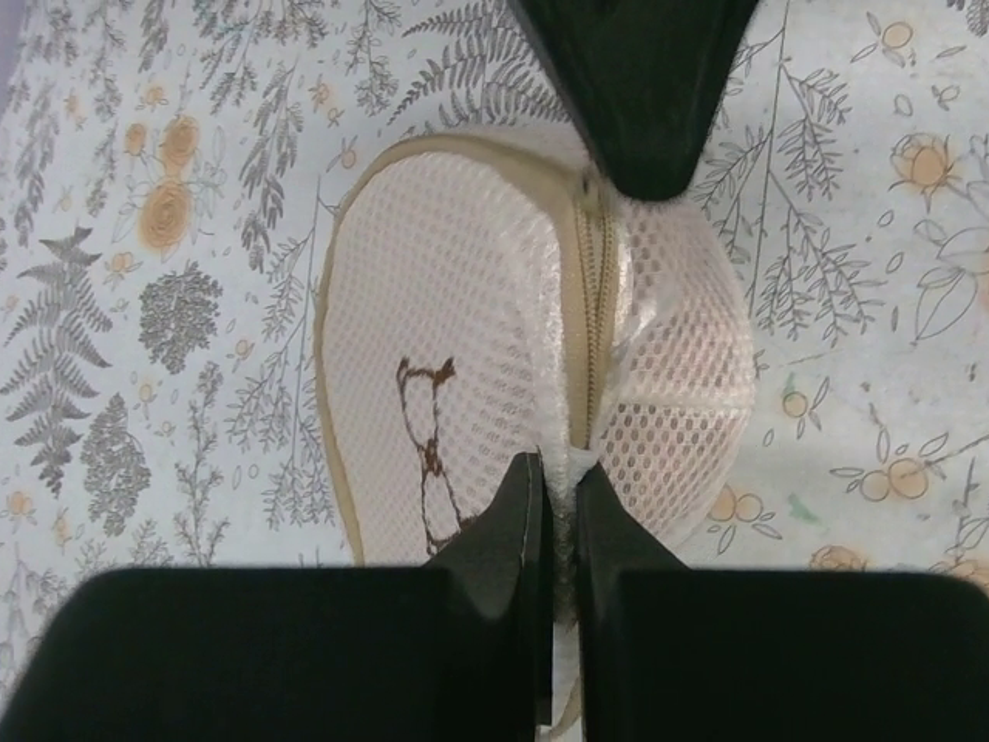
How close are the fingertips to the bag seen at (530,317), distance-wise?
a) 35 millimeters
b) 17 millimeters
a
